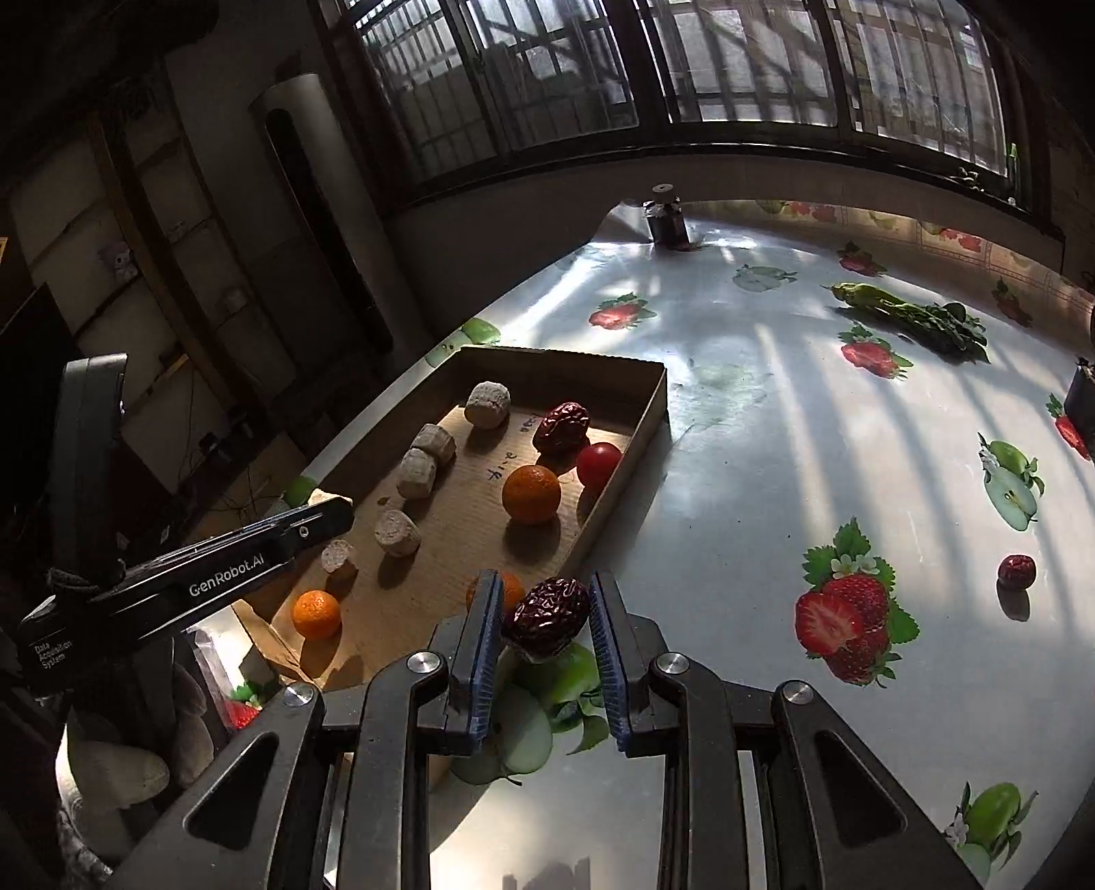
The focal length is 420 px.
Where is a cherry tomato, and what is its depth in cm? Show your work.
Position in the image: (599, 464)
Edges: (583, 485), (608, 442)
Span in pixels = √((608 - 583)² + (485 - 442)²) = 50 px
True span ≈ 3.0 cm
Depth = focal length × true span / span in pixels = 420 × 3.0 / 50 = 25.2 cm
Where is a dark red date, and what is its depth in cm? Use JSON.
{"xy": [545, 614], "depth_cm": 10.9}
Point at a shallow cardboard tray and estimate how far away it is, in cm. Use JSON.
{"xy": [643, 425], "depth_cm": 25.4}
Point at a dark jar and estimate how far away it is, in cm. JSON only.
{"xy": [667, 219], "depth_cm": 53.0}
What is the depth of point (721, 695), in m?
0.067
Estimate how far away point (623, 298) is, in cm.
45.9
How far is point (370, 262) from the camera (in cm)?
162.4
